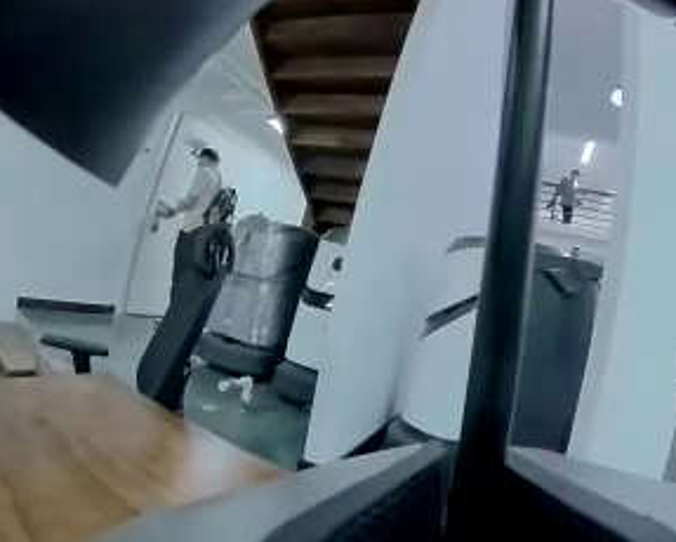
Query: Find the distance between the surface at (272, 229) and the camera.
Result: 259.6 centimeters
Query: What's the range from the camera to the surface at (502, 262)?
Result: 8.2 centimeters
Query: what's the gap in depth from the surface at (672, 378) to the surface at (269, 48)
Result: 202.1 centimeters
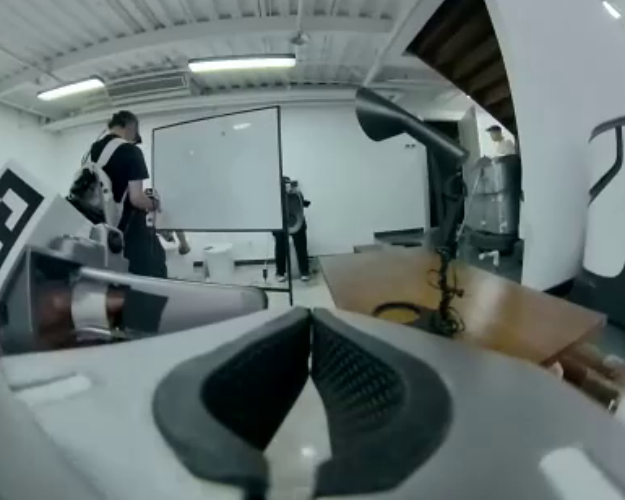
Query: Find the distance between the surface at (400, 56) and the camera.
Result: 226.0 centimeters
Query: What's the range from the camera to the surface at (398, 252)?
Result: 135.0 centimeters
Query: what's the gap in depth from the surface at (244, 148) to the surface at (210, 73)
Result: 115.7 centimeters
